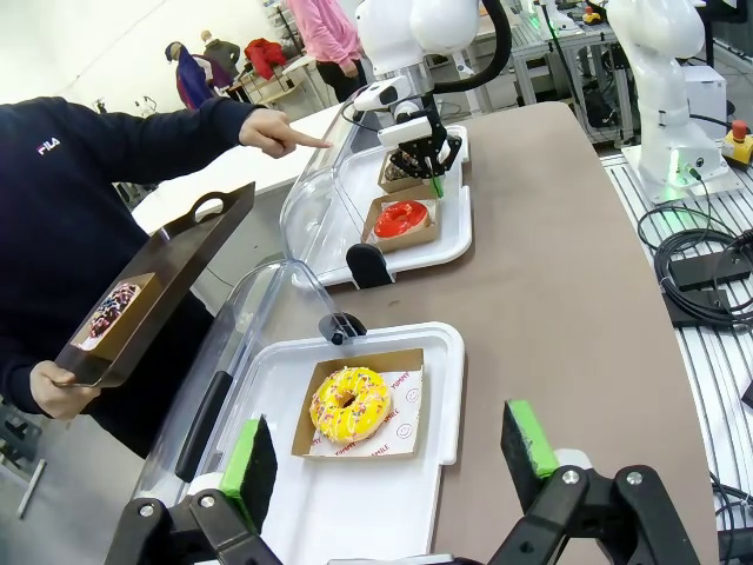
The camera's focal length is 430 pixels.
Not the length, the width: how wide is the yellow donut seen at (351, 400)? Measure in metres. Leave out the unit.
0.091

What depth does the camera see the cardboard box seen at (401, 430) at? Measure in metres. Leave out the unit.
0.437

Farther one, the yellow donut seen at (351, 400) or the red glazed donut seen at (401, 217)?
red glazed donut

